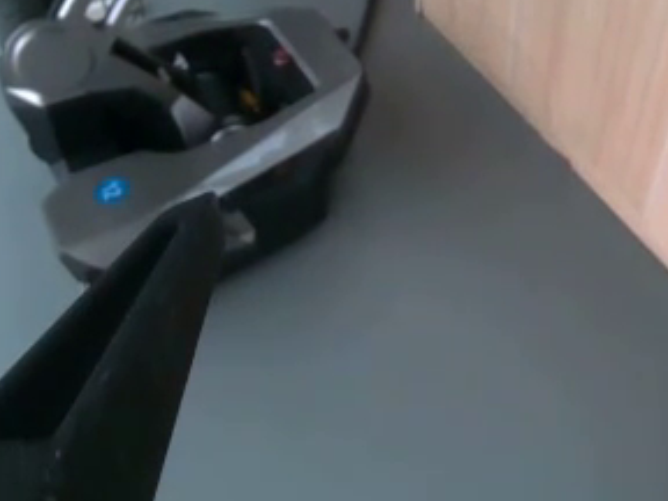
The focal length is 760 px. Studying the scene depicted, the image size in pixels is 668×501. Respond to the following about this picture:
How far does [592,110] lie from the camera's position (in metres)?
1.13

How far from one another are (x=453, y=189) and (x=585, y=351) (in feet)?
1.17

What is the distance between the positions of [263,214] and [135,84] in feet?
0.82

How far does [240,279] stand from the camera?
1204 millimetres

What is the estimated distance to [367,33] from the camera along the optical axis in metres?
1.52

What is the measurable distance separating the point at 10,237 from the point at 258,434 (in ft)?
1.84

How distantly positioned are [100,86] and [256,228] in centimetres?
28.2

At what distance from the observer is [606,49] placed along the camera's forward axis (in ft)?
3.42

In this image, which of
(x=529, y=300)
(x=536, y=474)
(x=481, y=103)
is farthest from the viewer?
(x=481, y=103)

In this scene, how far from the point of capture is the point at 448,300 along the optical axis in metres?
1.13

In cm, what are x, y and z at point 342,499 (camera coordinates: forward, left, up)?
(97.7, -1.7, -31.3)

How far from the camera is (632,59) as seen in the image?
100.1 cm

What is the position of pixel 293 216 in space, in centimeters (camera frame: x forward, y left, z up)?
(117.5, 5.2, 5.2)

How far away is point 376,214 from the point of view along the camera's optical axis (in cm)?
124.6

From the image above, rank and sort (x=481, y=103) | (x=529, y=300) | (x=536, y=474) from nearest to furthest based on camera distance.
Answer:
(x=536, y=474) < (x=529, y=300) < (x=481, y=103)

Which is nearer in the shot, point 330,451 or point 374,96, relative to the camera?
point 330,451

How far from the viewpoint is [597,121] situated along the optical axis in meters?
1.13

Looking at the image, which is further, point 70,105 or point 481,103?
point 481,103

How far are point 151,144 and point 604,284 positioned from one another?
2.354 ft

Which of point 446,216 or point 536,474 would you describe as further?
point 446,216

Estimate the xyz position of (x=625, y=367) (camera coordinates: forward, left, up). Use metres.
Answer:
(1.031, -0.412, -0.164)

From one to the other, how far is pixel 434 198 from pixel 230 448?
0.50 m

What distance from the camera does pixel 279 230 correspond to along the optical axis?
3.880ft
